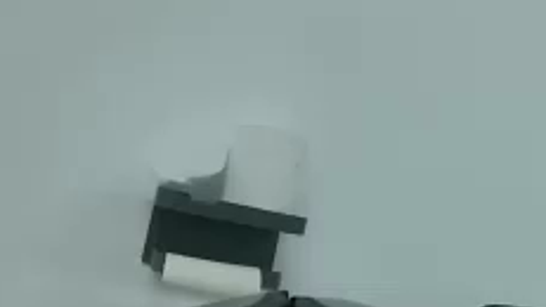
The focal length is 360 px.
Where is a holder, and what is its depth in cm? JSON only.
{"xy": [221, 232], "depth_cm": 45.4}
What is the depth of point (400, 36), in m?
0.623
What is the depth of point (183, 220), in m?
0.440
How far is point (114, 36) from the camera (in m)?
0.457
